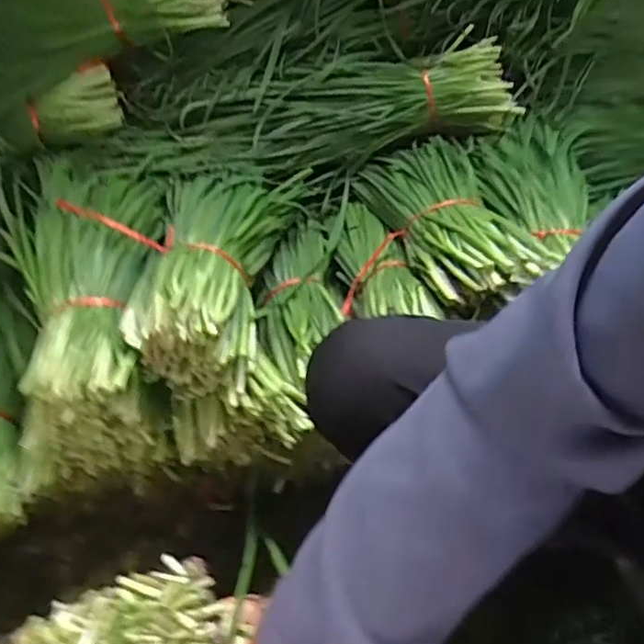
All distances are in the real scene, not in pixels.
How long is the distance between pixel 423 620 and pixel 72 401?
31.3 centimetres

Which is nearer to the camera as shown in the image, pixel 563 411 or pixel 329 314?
pixel 563 411

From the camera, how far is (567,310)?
0.280 meters

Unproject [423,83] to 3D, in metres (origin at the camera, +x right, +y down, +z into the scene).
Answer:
(0.133, -0.312, 0.779)

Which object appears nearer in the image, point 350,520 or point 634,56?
point 350,520

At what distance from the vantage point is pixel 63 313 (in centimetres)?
54.4

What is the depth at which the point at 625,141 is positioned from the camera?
0.904 meters

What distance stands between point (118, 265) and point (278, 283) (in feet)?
0.586

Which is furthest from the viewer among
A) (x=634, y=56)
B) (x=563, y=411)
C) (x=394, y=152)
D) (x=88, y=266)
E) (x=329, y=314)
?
(x=634, y=56)

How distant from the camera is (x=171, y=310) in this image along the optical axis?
0.491 meters

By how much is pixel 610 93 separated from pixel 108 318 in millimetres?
823

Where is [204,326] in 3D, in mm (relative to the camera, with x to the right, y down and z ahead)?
(-97, 4, 495)

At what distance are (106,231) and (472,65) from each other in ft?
1.735

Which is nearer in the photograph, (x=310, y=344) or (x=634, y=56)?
(x=310, y=344)

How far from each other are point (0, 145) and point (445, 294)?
0.531 metres

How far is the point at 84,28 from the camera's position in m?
0.699

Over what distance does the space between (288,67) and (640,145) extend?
1.774 ft

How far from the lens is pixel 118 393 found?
0.497 metres

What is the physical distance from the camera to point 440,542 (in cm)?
31.7

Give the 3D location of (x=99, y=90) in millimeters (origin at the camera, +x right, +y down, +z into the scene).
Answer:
(-271, -282, 721)

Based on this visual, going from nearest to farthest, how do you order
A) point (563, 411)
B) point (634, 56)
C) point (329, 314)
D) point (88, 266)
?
1. point (563, 411)
2. point (88, 266)
3. point (329, 314)
4. point (634, 56)

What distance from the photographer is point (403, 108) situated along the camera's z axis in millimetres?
773

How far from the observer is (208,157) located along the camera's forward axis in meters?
0.701
